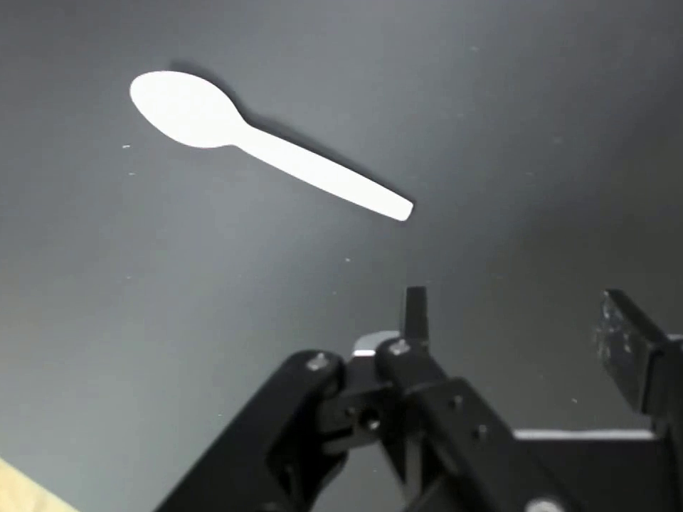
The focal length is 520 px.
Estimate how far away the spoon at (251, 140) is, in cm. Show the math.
Actual size ≈ 15.5 cm
Endpoints: (132, 81), (406, 218)
Apparent size = sqrt((406 - 132)^2 + (218 - 81)^2) = 306 px
Distance from the camera = focal length * actual size / apparent size = 520 * 15.5 / 306 = 26.3 cm
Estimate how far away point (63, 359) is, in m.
0.373
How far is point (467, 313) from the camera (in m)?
0.281
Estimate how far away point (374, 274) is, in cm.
28.3
